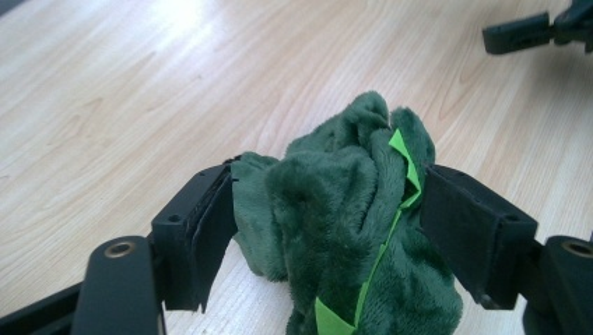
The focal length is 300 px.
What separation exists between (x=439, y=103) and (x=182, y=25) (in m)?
0.276

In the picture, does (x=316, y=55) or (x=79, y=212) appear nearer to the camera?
(x=79, y=212)

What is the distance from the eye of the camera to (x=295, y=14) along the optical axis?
329 millimetres

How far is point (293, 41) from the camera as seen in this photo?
312mm

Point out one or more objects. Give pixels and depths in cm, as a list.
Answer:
- cloth [336, 182]: 12.5 cm

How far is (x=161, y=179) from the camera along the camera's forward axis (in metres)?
0.251

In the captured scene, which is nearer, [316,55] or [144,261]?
[144,261]

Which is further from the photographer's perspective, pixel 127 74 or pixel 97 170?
pixel 127 74

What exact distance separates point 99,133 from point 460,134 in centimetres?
31.9

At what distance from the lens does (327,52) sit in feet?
0.999

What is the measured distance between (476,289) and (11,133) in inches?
14.50

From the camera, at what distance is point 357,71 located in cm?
29.3

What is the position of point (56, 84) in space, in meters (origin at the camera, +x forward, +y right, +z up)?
(0.297, -0.237, 0.082)

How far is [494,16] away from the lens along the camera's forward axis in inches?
12.62

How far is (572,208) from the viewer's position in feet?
0.759

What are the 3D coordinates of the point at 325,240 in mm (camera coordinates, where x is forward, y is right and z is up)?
(129, 12, -31)

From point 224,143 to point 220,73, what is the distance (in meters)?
0.080

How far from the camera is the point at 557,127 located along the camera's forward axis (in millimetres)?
261
